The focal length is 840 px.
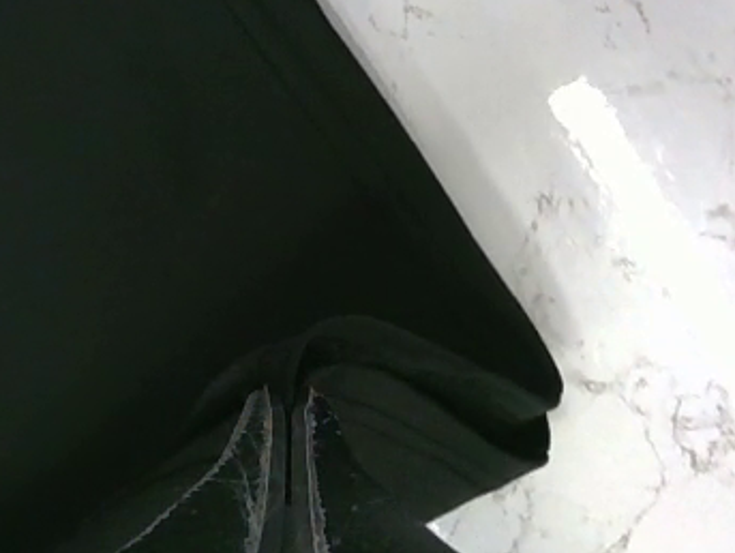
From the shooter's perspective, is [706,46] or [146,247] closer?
[706,46]

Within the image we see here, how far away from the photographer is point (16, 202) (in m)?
0.218

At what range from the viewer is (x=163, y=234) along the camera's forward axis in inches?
8.48

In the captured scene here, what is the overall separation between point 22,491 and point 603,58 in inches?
7.90

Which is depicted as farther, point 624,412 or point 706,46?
point 624,412

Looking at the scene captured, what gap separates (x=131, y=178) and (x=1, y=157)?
37 millimetres

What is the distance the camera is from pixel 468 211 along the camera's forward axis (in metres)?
0.205

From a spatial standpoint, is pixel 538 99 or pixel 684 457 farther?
pixel 684 457

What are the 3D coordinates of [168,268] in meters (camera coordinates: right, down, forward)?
(-0.053, -0.002, 0.218)

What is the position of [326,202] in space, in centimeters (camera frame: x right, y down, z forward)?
(-1.0, -1.8, 20.7)

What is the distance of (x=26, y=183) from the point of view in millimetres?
216

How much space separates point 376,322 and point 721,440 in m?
0.091

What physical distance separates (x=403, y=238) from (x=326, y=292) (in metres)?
0.024

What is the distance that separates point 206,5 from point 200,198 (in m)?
0.047

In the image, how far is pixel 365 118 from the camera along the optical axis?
7.91 inches

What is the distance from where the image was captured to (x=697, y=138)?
19.4cm

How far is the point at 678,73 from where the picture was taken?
190 mm

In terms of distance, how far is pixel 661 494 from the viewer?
222 millimetres

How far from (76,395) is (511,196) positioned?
132 mm

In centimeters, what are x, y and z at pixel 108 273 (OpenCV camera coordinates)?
(-7.0, -0.1, 22.0)

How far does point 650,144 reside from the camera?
0.642ft
